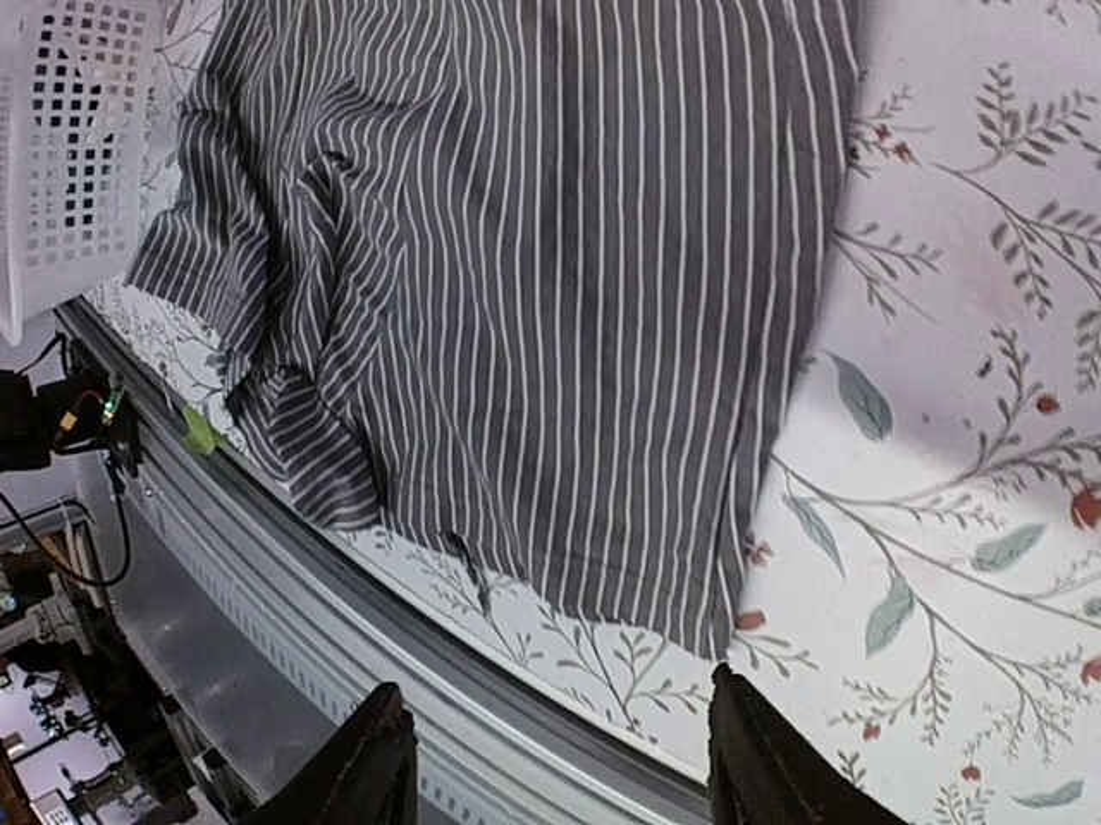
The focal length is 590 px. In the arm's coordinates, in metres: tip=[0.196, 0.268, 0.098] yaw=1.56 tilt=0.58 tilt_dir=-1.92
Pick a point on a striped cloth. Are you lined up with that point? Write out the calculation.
Striped cloth: pixel (499, 244)
Spot straight below the gripper: (719, 515)
Error right in the image ≈ -0.072 m
Error up in the image ≈ 0.078 m
Image right, in the arm's axes = (cos(yaw), sin(yaw)) = (cos(1.56), sin(1.56)) = (0.011, 1.000)
Image up, in the arm's axes = (-sin(yaw), cos(yaw)) = (-1.000, 0.011)
Move = error right * image right + error up * image up = -0.072 * (0.011, 1.000) + 0.078 * (-1.000, 0.011) = (-0.079, -0.071) m
New position = tip + move = (0.196, 0.268) + (-0.079, -0.071) = (0.117, 0.197) m
Length of the move = sqrt((-0.079)^2 + (-0.071)^2) = 0.106 m
Lined up (within 0.02 m)? 0.106 >= 0.02, so no
